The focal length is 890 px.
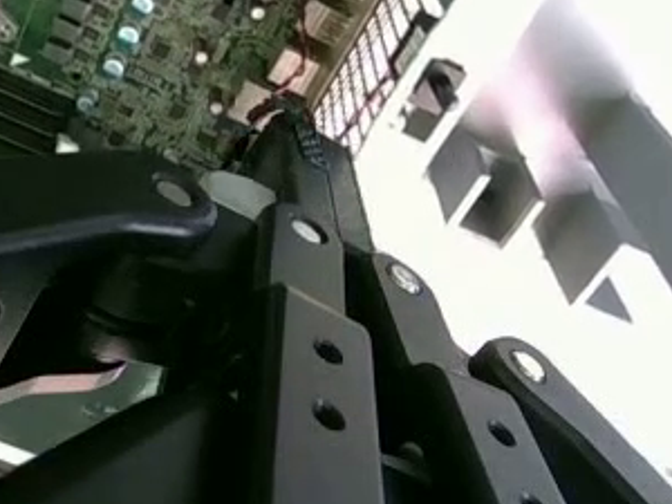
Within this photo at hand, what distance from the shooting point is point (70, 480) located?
0.072 meters

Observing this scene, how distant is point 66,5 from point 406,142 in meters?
0.181

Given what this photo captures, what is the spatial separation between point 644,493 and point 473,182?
259 mm

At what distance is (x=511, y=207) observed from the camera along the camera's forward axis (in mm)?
377

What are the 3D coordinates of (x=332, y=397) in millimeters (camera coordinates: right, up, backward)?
(-1, -14, -90)

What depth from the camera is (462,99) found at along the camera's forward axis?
202 mm

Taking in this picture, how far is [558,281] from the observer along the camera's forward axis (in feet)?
1.347

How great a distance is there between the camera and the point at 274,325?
9.5 cm

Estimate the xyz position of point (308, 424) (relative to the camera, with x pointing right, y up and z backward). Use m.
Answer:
(-0.003, -0.016, -0.083)

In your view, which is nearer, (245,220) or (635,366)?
(245,220)

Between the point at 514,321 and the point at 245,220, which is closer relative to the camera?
the point at 245,220

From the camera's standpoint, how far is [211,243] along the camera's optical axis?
0.388ft

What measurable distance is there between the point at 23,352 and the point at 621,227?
0.328 meters

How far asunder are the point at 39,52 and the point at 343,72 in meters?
0.129

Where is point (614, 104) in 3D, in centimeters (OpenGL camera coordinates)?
(11.6, 6.3, -38.7)

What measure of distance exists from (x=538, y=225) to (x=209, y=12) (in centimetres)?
18.2

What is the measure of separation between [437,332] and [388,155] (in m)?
0.093

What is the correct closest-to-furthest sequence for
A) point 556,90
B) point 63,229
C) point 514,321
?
point 63,229
point 556,90
point 514,321

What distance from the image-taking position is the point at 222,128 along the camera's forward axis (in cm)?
36.5

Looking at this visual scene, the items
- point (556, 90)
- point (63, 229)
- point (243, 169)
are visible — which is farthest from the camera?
point (556, 90)

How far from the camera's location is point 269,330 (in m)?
0.094

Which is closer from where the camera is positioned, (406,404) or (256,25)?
(406,404)

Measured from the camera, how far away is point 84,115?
352 millimetres
